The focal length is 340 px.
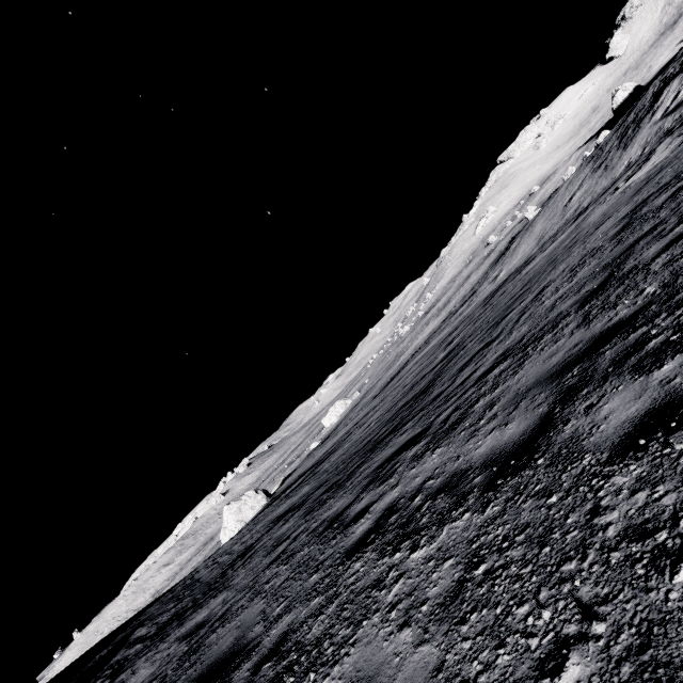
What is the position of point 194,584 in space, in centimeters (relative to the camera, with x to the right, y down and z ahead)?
(-595, 985, 1385)

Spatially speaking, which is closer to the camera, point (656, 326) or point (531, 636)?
point (531, 636)

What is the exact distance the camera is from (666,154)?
14383mm

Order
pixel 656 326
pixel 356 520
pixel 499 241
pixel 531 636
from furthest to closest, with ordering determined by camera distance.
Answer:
pixel 499 241 → pixel 356 520 → pixel 656 326 → pixel 531 636

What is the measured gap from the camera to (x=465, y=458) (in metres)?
3.81

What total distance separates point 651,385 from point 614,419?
348 mm

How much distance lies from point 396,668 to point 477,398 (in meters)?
4.18

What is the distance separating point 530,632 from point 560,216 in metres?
31.0

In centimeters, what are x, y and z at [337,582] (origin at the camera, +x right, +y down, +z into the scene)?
(-4, 256, 363)

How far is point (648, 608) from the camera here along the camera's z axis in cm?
124

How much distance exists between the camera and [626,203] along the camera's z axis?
418 inches

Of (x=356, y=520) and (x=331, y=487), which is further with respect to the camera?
(x=331, y=487)

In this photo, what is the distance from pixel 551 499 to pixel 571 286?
6.72m

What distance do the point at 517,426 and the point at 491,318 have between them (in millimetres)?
10770

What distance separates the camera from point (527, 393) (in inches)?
159

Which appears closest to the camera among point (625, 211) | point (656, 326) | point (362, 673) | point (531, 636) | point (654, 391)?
point (531, 636)

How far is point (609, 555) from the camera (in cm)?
153

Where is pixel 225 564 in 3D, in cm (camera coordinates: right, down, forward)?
(-435, 837, 1284)

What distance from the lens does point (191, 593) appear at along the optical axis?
12281 millimetres

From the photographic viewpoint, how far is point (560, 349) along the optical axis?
4461 millimetres

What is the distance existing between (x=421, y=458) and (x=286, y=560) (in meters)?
3.35

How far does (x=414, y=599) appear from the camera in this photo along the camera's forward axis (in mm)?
2357

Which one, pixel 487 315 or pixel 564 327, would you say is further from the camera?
pixel 487 315
